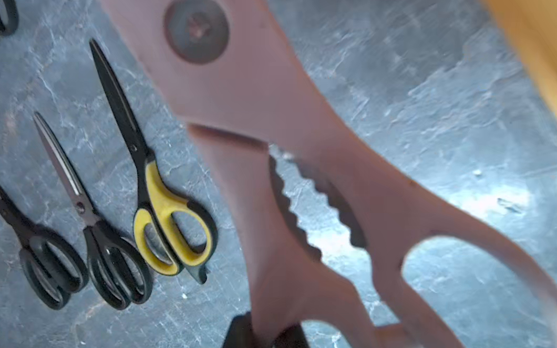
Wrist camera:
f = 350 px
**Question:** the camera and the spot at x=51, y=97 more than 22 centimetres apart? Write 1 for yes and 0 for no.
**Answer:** 1

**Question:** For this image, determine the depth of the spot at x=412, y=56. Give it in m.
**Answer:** 0.182

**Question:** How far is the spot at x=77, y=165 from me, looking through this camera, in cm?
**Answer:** 28.6

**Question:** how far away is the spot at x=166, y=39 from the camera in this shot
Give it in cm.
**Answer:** 6.3

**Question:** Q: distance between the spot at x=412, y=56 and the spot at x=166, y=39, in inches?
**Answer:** 6.0

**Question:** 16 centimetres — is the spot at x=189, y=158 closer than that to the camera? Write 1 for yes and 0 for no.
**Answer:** 0

